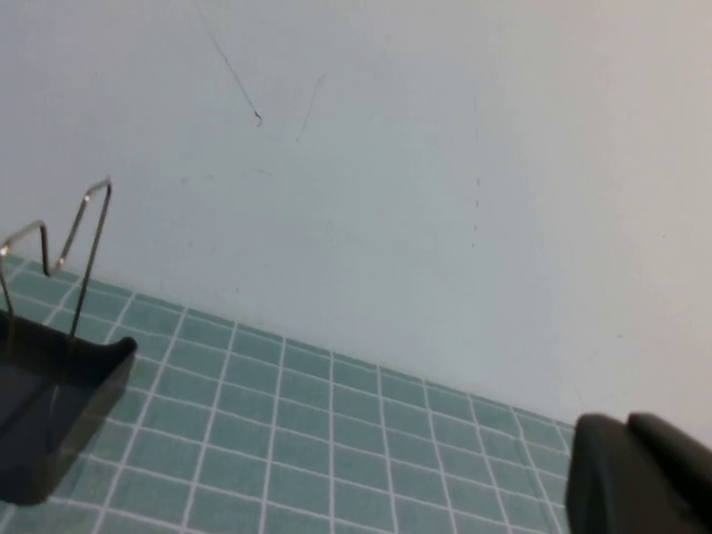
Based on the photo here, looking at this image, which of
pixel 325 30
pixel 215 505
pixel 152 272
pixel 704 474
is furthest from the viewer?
pixel 152 272

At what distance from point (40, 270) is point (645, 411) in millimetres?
595

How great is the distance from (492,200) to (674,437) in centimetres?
50.3

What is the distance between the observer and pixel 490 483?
55.5cm

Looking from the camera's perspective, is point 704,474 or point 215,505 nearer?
point 704,474

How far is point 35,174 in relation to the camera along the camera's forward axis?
58.5 cm

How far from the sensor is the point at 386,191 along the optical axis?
1.929 ft

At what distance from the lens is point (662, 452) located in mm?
99

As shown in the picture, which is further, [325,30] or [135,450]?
[325,30]

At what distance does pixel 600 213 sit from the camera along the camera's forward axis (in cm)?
60.0

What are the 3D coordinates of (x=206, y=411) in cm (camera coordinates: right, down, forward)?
(-11.1, 9.8, 51.0)

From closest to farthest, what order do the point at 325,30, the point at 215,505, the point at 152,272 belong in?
the point at 215,505 < the point at 325,30 < the point at 152,272

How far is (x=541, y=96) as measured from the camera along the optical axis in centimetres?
55.5

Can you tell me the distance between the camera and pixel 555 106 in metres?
0.56

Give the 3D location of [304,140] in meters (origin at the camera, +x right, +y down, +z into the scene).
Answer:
(-0.042, -0.119, 0.569)

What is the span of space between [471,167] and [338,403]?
9.15 inches

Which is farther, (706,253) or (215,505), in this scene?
(706,253)

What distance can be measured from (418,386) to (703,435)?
307 mm

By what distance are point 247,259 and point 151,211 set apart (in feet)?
0.30

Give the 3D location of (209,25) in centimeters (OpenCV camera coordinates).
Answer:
(-11.3, -20.1, 53.2)

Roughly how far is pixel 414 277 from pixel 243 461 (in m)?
0.24

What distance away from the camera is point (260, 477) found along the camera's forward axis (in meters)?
0.47

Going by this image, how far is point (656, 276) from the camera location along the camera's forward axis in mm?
628
